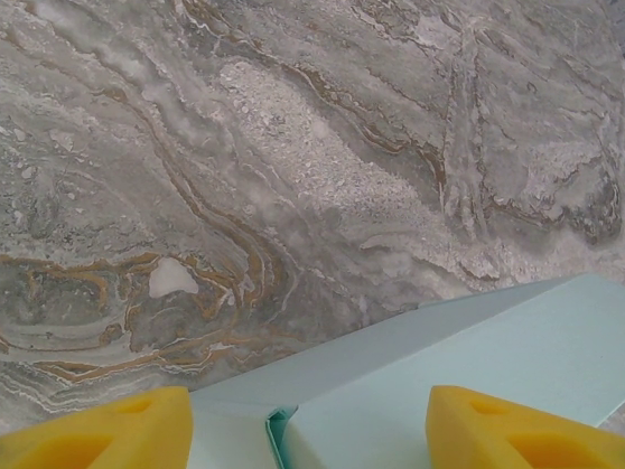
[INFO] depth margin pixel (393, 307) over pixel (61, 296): 0.085 metres.
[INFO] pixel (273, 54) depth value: 0.262 metres.
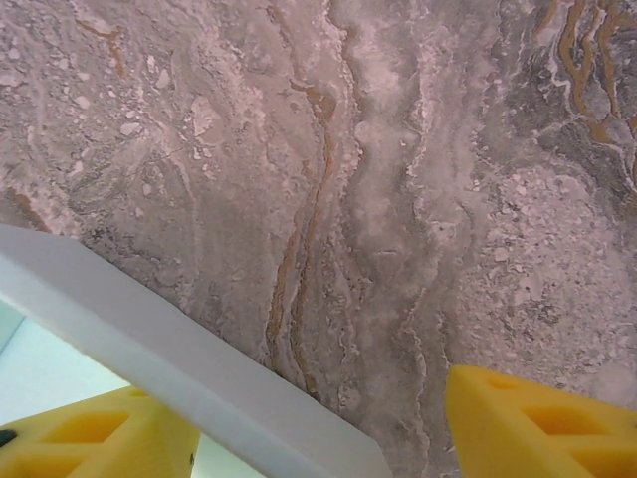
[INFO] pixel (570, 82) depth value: 0.110 metres.
